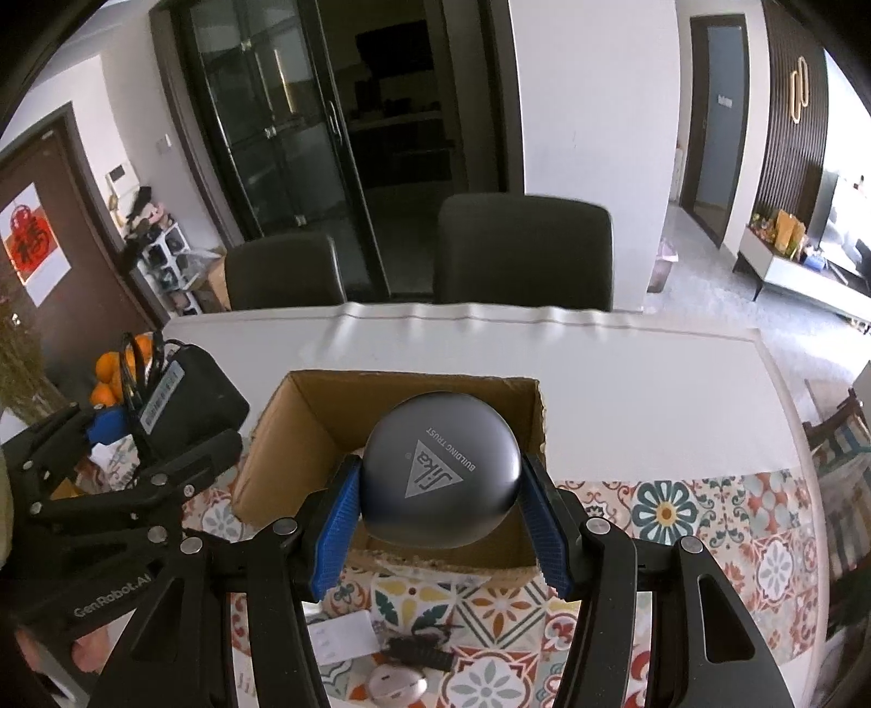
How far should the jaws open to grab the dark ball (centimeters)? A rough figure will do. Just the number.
5
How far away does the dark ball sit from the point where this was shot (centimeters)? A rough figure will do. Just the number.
10
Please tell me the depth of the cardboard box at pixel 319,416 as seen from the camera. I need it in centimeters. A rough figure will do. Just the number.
35
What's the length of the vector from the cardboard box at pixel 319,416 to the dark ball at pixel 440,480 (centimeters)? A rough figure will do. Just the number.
28
